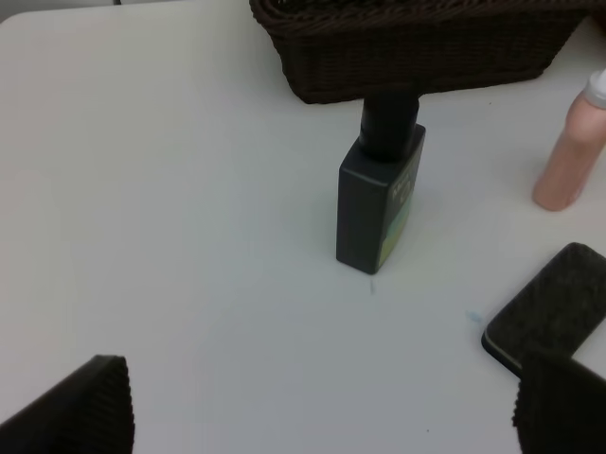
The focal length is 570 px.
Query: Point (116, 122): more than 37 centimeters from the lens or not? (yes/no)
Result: Yes.
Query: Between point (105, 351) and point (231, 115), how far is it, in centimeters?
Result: 24.1 centimeters.
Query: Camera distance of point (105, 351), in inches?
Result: 15.5 inches.
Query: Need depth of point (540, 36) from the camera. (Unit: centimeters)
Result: 50.6 centimeters.
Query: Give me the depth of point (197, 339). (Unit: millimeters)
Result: 399 millimeters.
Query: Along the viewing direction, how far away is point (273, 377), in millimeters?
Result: 381 millimeters.
